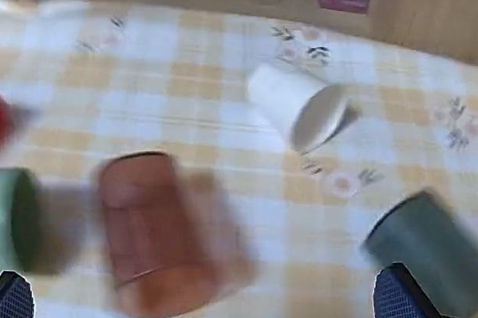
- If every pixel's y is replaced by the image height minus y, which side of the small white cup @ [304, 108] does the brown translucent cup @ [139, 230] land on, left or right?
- left
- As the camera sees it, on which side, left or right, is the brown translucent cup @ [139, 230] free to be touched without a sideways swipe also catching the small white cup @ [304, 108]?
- left
